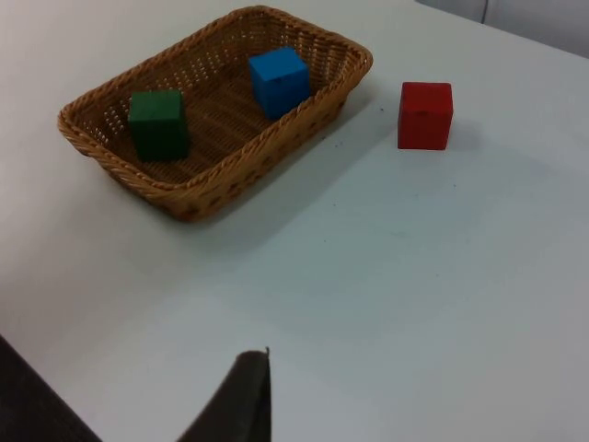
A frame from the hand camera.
Estimate how far from the lens the red cube located at (425, 114) is.
55.5 centimeters
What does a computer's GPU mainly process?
Graphics and parallel computations
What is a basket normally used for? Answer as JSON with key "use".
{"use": "holding or carrying things"}
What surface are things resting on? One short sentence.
They are on a smooth, pale tabletop.
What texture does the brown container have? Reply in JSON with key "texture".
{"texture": "woven"}
